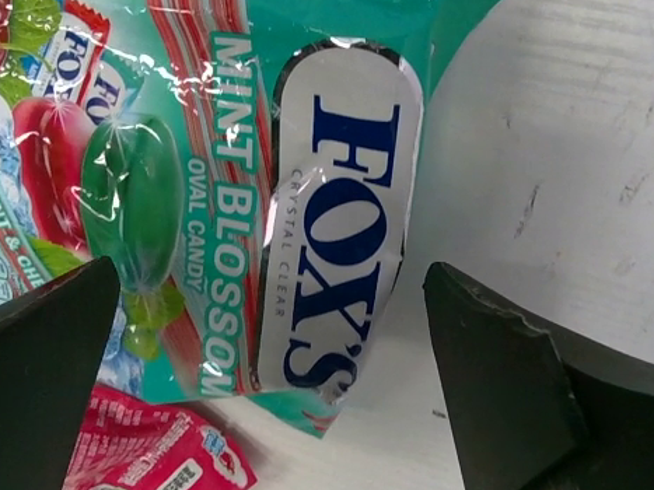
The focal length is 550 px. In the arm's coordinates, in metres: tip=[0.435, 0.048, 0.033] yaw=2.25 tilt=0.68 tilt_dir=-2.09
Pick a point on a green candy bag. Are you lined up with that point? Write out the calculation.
Green candy bag: pixel (195, 192)
Spot straight below the gripper: (269, 275)
Gap right in the picture ≈ -0.015 m
Gap up in the picture ≈ 0.024 m
Picture right, in the arm's axes = (cos(yaw), sin(yaw)) = (cos(2.25), sin(2.25)) = (-0.628, 0.778)
Picture up, in the arm's axes = (-sin(yaw), cos(yaw)) = (-0.778, -0.628)
Move = gap right × picture right + gap up × picture up = -0.015 × (-0.628, 0.778) + 0.024 × (-0.778, -0.628) = (-0.009, -0.027) m
New position = tip + move = (0.435, 0.048) + (-0.009, -0.027) = (0.426, 0.021) m
Distance to move = √((-0.009)² + (-0.027)²) = 0.028 m
Lined up (within 0.02 m)? 0.028 ≥ 0.02, so no
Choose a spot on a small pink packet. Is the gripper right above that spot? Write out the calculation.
Small pink packet: pixel (146, 465)
Spot straight below the gripper: (269, 275)
Gap right in the picture ≈ -0.056 m
Gap up in the picture ≈ -0.091 m
Picture right, in the arm's axes = (cos(yaw), sin(yaw)) = (cos(2.25), sin(2.25)) = (-0.628, 0.778)
Picture up, in the arm's axes = (-sin(yaw), cos(yaw)) = (-0.778, -0.628)
Move = gap right × picture right + gap up × picture up = -0.056 × (-0.628, 0.778) + (-0.091) × (-0.778, -0.628) = (0.106, 0.014) m
New position = tip + move = (0.435, 0.048) + (0.106, 0.014) = (0.541, 0.062) m
Distance to move = √(0.106² + 0.014²) = 0.107 m
Lined up (within 0.02 m)? 0.107 ≥ 0.02, so no
